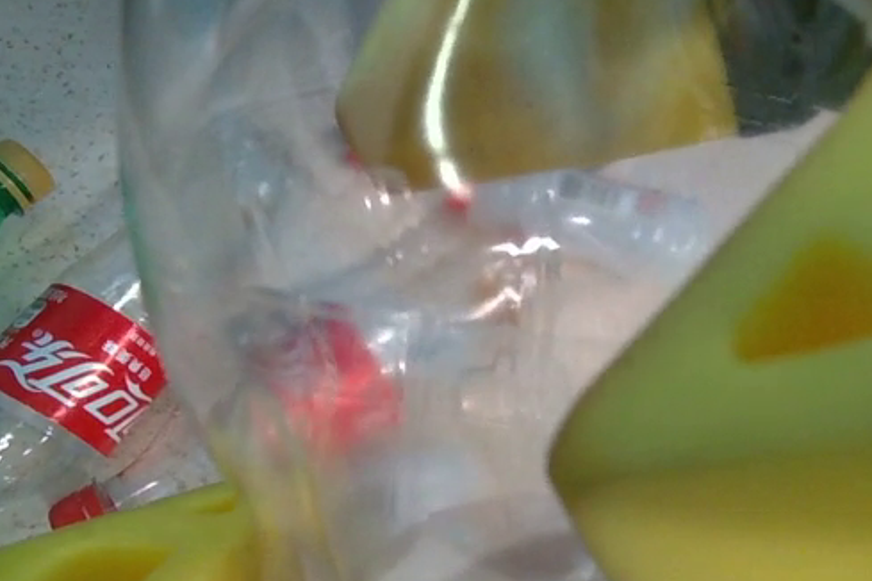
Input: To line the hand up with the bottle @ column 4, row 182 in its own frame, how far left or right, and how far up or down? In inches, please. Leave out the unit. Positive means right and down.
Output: -9.2, 1.5
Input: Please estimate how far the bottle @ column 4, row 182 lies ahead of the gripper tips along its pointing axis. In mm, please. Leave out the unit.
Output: 214
